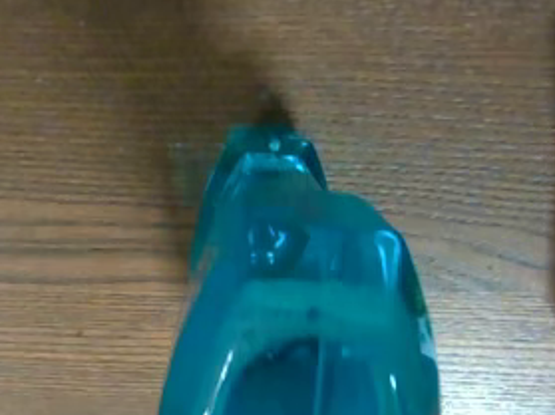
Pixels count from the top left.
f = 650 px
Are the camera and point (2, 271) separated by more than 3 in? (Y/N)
Y
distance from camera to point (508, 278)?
8.6 in
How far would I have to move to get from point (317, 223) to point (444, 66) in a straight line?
5.3 in
